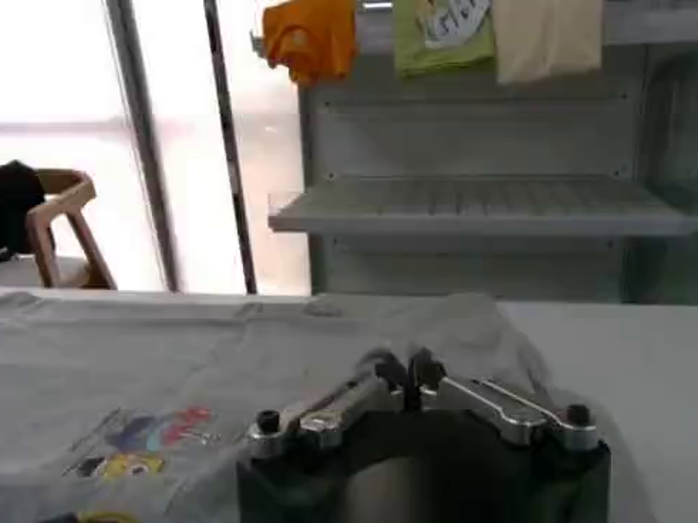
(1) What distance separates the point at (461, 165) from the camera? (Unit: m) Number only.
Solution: 1.29
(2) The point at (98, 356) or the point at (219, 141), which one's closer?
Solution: point at (98, 356)
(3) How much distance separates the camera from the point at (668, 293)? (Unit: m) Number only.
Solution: 1.04
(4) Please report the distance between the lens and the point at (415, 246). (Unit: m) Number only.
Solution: 1.38
